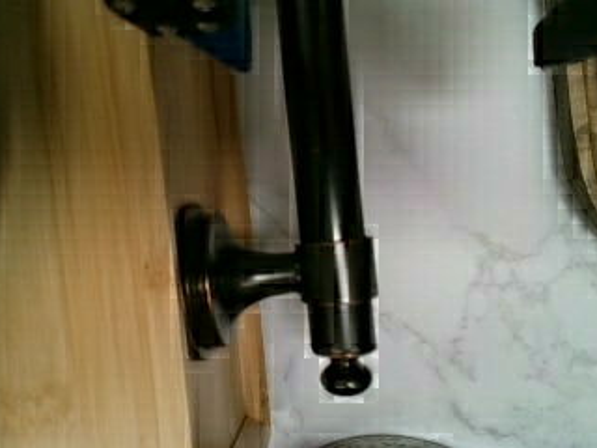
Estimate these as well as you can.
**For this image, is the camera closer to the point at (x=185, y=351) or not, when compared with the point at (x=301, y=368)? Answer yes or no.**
Yes.

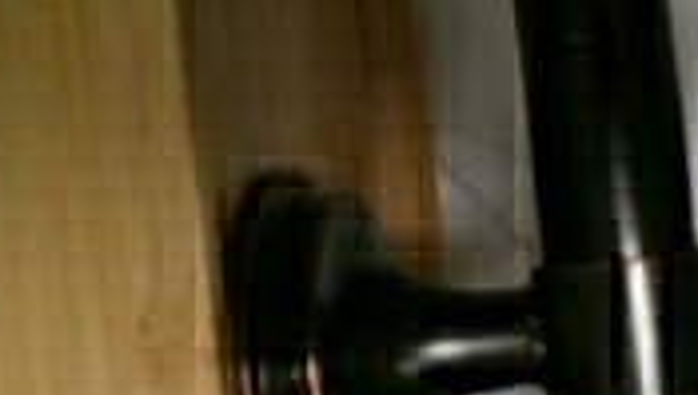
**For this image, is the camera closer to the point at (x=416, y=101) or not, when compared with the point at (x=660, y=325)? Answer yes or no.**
No.

